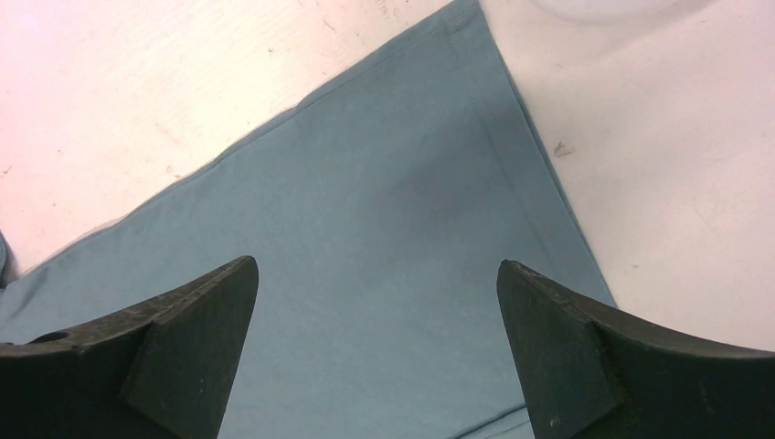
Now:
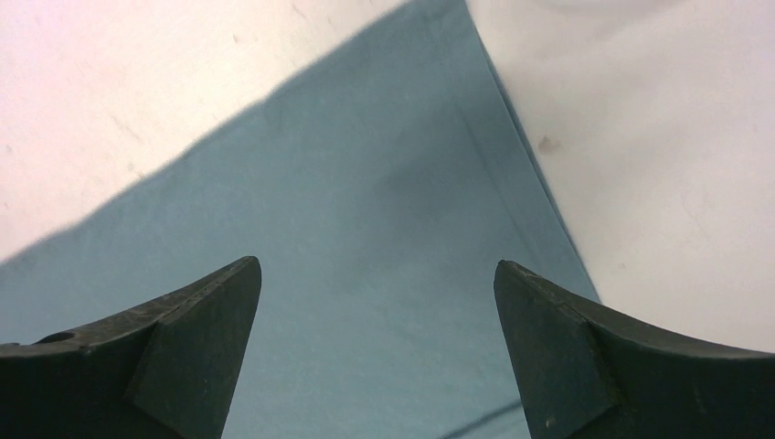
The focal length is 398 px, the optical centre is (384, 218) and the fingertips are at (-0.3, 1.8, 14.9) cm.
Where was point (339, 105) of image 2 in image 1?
[365, 112]
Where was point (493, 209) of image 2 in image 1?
[511, 212]
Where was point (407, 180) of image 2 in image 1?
[427, 182]
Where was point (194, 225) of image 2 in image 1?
[226, 224]
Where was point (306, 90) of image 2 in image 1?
[335, 97]
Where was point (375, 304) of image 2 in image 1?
[395, 300]
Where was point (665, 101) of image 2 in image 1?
[676, 107]
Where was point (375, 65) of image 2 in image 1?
[399, 74]
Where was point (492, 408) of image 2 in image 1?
[508, 405]
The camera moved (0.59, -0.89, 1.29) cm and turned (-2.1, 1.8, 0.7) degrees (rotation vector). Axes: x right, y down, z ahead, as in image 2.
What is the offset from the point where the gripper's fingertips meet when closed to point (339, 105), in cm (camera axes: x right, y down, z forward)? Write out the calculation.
Match in image 1: (365, 112)
Lens distortion: small
Without the rotation = (365, 112) rotated by (2.1, -1.8, -0.7) degrees = (351, 96)
Shift in x = 351 - 339 = 12 px
Pixels from centre = 351 - 384 = -33 px
Depth = (focal length × move right - pixels from centre × move ahead) / shift = (398 × 0.59 - (-33) × 1.29) / 12 = (234.82 - (-42.57)) / 12 = 277.39 / 12 = 23.1 cm
Right of the camera = (x - centre x) × depth / focal length = (339 - 384) × 23.1 / 398 = -2.6 cm
Down from the camera = (y - centre y) × depth / focal length = (105 - 218) × 23.1 / 398 = -6.6 cm
From the fingertips = (right, down, depth) - fingertips = (-2.6, -6.6, 23.1) - (-0.3, 1.8, 14.9) = (-2.3, -8.4, 8.2) cm
Is that point where the fingertips would close? no
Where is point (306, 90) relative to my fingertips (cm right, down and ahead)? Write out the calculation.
Match in image 1: (335, 97)
Lens distortion: small
Without the rotation = (335, 97) rotated by (2.1, -1.8, -0.7) degrees = (320, 81)
Shift in x = 320 - 306 = 14 px
Pixels from centre = 320 - 384 = -64 px
Depth = (focal length × move right - pixels from centre × move ahead) / shift = (398 × 0.59 - (-64) × 1.29) / 14 = (234.82 - (-82.56)) / 14 = 317.38 / 14 = 22.7 cm
Right of the camera = (x - centre x) × depth / focal length = (306 - 384) × 22.7 / 398 = -4.4 cm
Down from the camera = (y - centre y) × depth / focal length = (90 - 218) × 22.7 / 398 = -7.3 cm
From the fingertips = (right, down, depth) - fingertips = (-4.4, -7.3, 22.7) - (-0.3, 1.8, 14.9) = (-4.1, -9.1, 7.8) cm
Is that point where the fingertips would close? no
